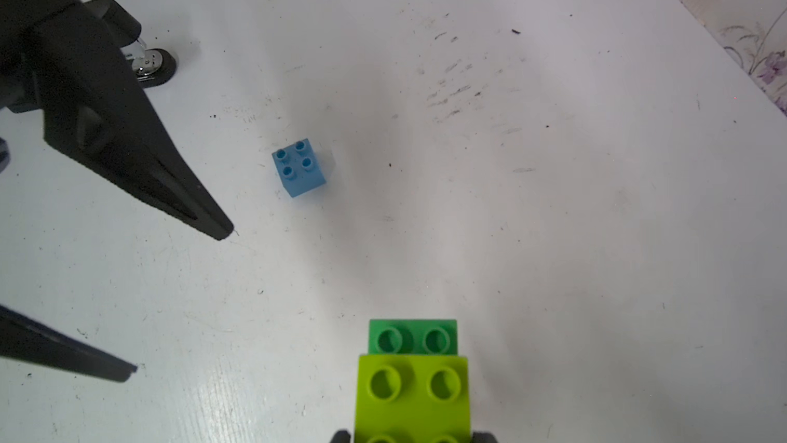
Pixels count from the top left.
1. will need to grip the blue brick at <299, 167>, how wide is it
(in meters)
about 0.030 meters
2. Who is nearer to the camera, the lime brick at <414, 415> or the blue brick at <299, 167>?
the lime brick
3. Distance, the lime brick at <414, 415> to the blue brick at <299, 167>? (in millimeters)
about 220 millimeters
